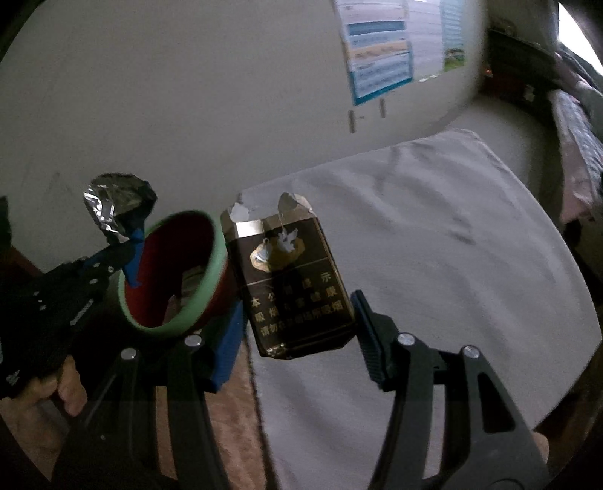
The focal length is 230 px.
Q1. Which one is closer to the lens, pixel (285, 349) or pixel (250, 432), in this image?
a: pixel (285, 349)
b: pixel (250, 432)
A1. a

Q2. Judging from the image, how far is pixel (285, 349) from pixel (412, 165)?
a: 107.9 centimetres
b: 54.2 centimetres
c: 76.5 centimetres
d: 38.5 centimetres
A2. d

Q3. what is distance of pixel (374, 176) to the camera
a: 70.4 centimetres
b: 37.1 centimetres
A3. b

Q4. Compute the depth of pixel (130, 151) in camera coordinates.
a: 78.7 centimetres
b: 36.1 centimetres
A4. b

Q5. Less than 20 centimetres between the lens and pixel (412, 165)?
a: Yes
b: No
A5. b

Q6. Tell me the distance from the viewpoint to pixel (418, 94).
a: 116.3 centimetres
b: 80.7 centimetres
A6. b

